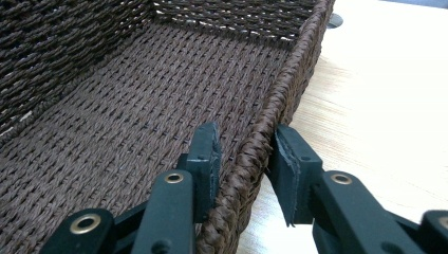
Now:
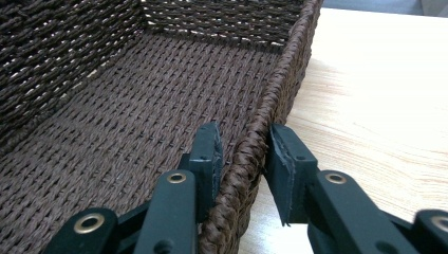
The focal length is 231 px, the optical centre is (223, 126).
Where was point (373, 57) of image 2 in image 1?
[382, 57]
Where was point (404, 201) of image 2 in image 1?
[410, 198]
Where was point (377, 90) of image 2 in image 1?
[385, 89]
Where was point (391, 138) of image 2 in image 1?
[398, 136]
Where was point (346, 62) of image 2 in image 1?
[354, 61]
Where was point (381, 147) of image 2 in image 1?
[388, 145]
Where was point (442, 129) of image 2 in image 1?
out of view
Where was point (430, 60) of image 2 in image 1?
out of view
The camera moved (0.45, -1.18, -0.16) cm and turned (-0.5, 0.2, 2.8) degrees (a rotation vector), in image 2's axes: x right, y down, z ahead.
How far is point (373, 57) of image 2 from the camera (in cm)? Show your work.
Same point in image 1: (382, 57)
Lens distortion: small
With the camera's turn undone = (382, 57) rotated by (0.5, -0.2, -2.8) degrees = (378, 47)
Shift in y = 47 - 57 = -10 px
Pixels from centre = 47 - 126 = -79 px
Depth = (focal length × move down - pixels from centre × move ahead) / shift = (231 × (-1.18) - (-79) × (-0.16)) / (-10) = (-272.58 - 12.64) / (-10) = -285.22 / (-10) = 28.5 cm
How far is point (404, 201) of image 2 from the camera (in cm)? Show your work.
Same point in image 1: (410, 198)
Lens distortion: small
With the camera's turn undone = (410, 198) rotated by (0.5, -0.2, -2.8) degrees = (411, 186)
Shift in y = 186 - 201 = -15 px
Pixels from centre = 186 - 126 = 60 px
Depth = (focal length × move down - pixels from centre × move ahead) / shift = (231 × (-1.18) - 60 × (-0.16)) / (-15) = (-272.58 - (-9.6)) / (-15) = -262.98 / (-15) = 17.5 cm
